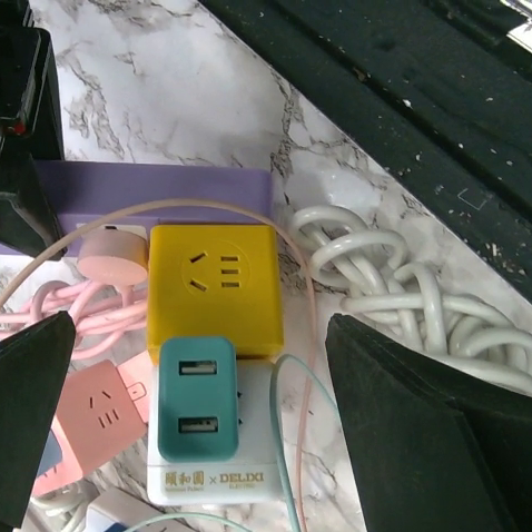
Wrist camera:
Suppose the white power strip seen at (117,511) slid a tiny bit right within the picture. Would its on-screen distance from the teal USB block seen at (198,420) grow?
Answer:
No
If the hand sits mid-frame, which side of it, right or left, has less room to spare because of the white power strip?
Answer:
Left
Suppose we store range-from-camera for the white power strip and the teal USB block seen at (198,420). Which gets the minimum of the two ranges, the white power strip or the teal USB block seen at (198,420)?
Answer:
The teal USB block
Is it false that the white power strip is closer to the camera than the yellow cube socket?
Answer:
Yes
